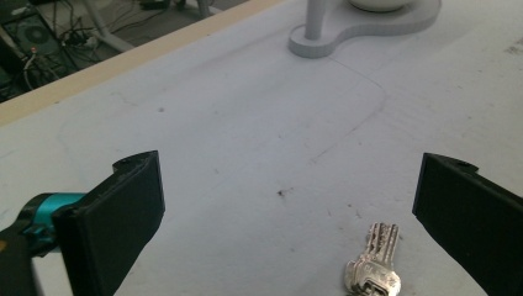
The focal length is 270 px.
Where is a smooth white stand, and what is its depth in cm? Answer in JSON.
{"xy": [315, 40], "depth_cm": 32.3}
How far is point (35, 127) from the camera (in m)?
0.27
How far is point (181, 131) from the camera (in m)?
0.26
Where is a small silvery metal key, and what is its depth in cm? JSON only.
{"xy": [371, 276], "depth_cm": 16.7}
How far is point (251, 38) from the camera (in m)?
0.36
